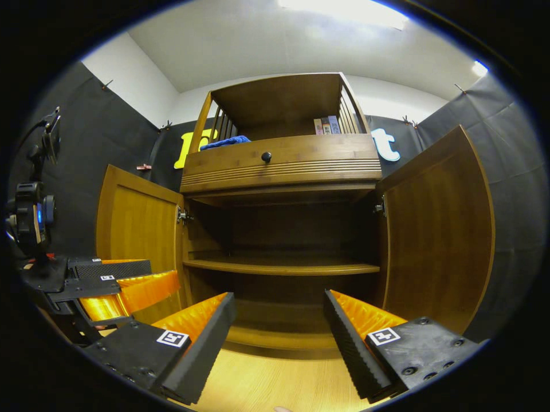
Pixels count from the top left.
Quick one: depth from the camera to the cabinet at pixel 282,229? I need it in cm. 55.8 centimetres
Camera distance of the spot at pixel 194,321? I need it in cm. 8.4 centimetres
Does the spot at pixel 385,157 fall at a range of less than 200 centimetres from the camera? yep
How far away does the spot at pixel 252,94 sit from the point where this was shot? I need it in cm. 47.8 centimetres
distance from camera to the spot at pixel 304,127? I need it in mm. 621 millimetres
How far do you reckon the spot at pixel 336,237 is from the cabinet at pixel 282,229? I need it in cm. 16.8 centimetres
